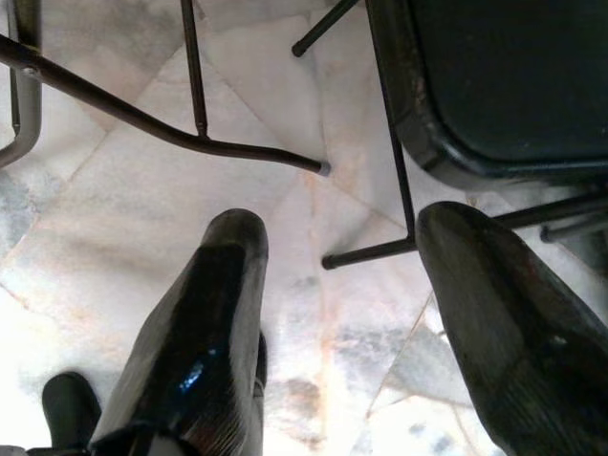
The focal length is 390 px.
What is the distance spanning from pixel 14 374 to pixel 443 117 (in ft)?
2.308

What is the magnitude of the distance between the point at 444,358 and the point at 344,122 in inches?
18.41

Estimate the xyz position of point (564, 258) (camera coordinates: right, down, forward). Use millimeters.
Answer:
(525, 62, 765)

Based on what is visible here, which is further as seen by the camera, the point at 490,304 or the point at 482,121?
the point at 482,121

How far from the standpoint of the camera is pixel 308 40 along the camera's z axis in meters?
0.703

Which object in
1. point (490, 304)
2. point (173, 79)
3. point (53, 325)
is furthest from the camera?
point (173, 79)

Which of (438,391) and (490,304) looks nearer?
(490,304)

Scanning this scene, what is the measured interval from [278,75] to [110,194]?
0.377m

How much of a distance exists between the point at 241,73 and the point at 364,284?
457 mm

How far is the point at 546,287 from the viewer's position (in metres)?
0.064

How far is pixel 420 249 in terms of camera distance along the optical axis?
0.339ft

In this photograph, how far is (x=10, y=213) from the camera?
63.7cm

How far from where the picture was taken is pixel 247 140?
70.5 centimetres

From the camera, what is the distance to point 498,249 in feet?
0.236

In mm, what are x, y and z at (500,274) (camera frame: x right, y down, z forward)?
(35, 8, 67)

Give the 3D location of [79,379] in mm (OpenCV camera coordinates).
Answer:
(-346, 233, 593)

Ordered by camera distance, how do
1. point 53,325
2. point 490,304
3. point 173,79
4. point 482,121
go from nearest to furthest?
1. point 490,304
2. point 482,121
3. point 53,325
4. point 173,79

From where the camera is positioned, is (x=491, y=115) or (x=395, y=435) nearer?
(x=491, y=115)

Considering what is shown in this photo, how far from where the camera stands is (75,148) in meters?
0.665

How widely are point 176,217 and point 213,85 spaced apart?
10.15 inches

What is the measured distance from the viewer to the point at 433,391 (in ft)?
2.168

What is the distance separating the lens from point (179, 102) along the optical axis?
69.9cm

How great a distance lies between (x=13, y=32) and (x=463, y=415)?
0.787m
